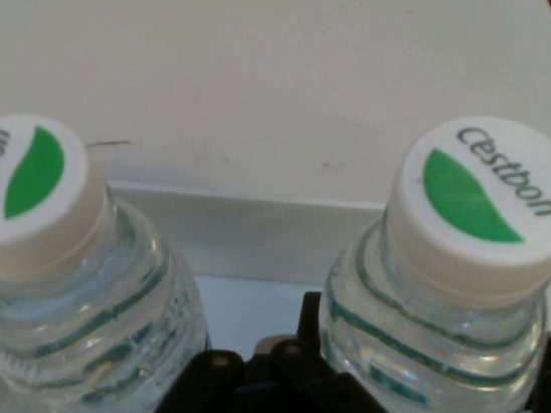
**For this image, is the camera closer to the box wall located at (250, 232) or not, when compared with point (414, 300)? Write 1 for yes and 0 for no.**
0

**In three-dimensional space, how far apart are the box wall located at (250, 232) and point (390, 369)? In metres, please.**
0.148 meters

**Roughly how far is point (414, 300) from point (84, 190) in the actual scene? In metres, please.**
0.070 meters

